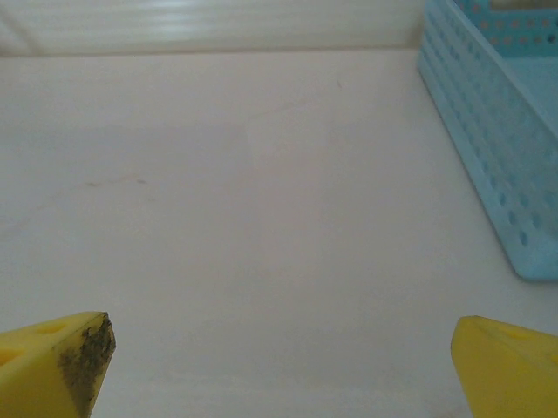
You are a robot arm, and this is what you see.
Q: lateral offset of the light blue basket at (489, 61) from the end effector's fingertips.
1: left: 5 inches 2: right: 5 inches
Answer: 2
Along the tool's pointing axis, how far past the tip is the light blue basket?
1: 4 inches 2: 7 inches
Answer: 2
Up or down in the image to point at the light blue basket?
1: down 2: up
Answer: 2
